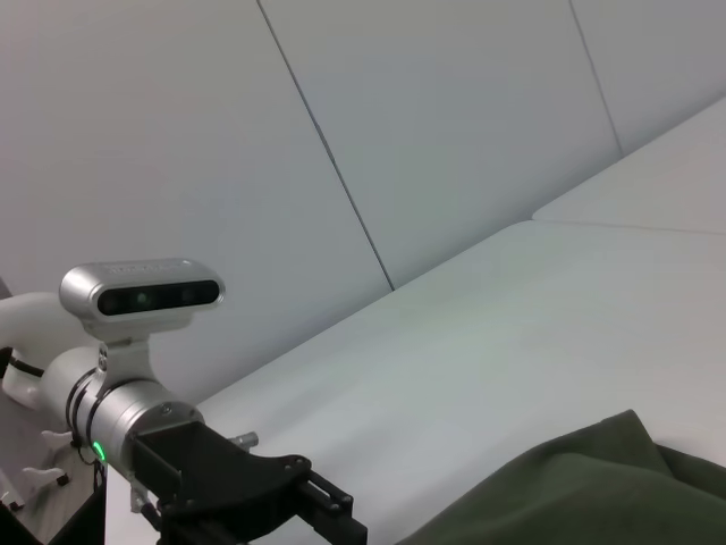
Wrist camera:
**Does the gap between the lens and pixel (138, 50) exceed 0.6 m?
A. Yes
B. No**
A

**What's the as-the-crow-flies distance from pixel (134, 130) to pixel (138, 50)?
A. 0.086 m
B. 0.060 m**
A

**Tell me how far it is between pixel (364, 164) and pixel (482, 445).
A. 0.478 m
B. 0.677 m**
A

